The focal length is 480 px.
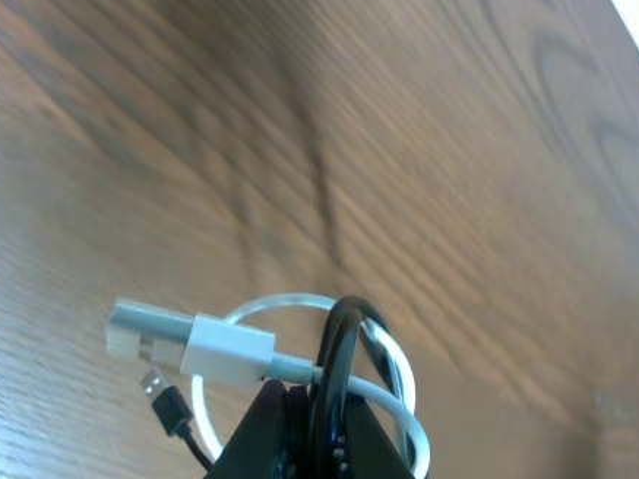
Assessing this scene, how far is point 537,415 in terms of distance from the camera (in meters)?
0.408

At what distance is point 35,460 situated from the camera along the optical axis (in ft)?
0.664

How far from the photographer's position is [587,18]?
0.395 metres

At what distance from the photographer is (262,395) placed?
0.085m

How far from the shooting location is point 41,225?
7.73 inches

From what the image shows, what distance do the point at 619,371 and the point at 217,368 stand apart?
1.682 ft

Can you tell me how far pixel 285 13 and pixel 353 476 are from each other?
0.241 meters

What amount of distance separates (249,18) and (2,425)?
21.7 cm

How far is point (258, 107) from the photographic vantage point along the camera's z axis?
0.803 ft

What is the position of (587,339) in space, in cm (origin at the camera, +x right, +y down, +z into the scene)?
(24.8, 9.3, 44.2)

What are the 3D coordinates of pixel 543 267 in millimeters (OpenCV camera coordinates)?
(184, 24, 393)

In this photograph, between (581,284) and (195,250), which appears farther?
(581,284)

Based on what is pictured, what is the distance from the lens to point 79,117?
0.201m

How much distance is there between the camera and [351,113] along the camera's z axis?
0.277 metres

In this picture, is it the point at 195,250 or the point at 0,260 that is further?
the point at 195,250

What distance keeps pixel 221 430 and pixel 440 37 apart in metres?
0.274

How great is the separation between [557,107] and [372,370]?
10.25 inches

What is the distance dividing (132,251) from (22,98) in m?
0.077

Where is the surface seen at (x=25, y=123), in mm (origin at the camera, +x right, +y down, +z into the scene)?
(-120, -47, 190)

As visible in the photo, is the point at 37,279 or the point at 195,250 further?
the point at 195,250

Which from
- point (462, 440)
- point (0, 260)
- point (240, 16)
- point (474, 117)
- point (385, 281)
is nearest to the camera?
point (0, 260)

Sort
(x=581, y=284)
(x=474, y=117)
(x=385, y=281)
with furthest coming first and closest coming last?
(x=581, y=284) → (x=474, y=117) → (x=385, y=281)

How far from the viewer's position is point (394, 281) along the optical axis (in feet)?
1.002
